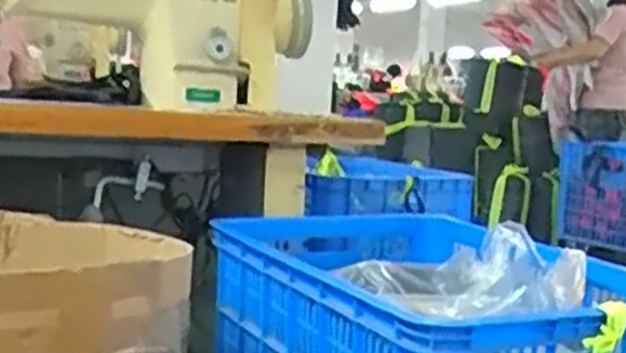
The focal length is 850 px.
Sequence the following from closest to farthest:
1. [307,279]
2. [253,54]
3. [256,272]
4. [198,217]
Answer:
1. [307,279]
2. [256,272]
3. [253,54]
4. [198,217]

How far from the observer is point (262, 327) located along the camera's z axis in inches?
43.06

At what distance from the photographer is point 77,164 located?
53.66 inches

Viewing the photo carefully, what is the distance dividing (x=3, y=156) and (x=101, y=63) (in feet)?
5.306

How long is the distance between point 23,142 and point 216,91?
11.59 inches

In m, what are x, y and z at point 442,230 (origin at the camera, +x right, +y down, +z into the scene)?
(0.203, 0.084, 1.315)

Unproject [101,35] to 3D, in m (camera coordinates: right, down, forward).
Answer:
(-0.686, -0.460, 2.862)

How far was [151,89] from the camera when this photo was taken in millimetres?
1371

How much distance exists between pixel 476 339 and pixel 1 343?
393 mm

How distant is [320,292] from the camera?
92.6 centimetres

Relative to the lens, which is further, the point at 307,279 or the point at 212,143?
the point at 212,143

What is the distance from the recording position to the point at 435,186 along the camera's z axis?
6.173 ft

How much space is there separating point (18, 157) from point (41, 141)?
0.155 feet

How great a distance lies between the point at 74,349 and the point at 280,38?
851 mm

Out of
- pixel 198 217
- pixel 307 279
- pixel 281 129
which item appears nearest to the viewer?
pixel 307 279

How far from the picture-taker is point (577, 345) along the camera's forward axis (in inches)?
32.71

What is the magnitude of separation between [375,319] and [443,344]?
0.283 ft

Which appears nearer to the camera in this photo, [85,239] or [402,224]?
[85,239]

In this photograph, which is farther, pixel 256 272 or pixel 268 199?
pixel 268 199

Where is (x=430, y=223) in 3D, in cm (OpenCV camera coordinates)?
(18.7, 7.5, 133.6)

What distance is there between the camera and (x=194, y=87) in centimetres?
135.9

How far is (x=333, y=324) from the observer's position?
36.26 inches

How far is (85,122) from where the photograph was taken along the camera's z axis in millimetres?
1314
